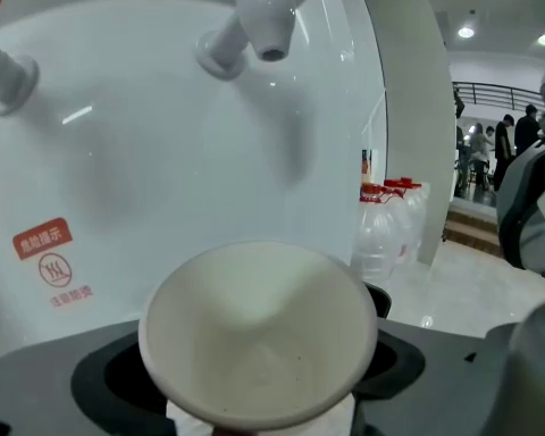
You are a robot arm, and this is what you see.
When you look at this photo, can you tell me which of the two, the point at (391,167) or the point at (390,209), is positioned farther away from the camera that took it? The point at (391,167).
When you look at this photo, can you tell me which of the two, the point at (376,204) or the point at (377,103), is positioned farther away from the camera that took it? The point at (377,103).
From the camera's point of view, is the point at (391,223) more than 0.9 metres away? No.
Checking: how far is the point at (388,212) from my camera right now? Approx. 0.539 metres.
Estimate depth: the point at (387,252). Approx. 0.545 metres.
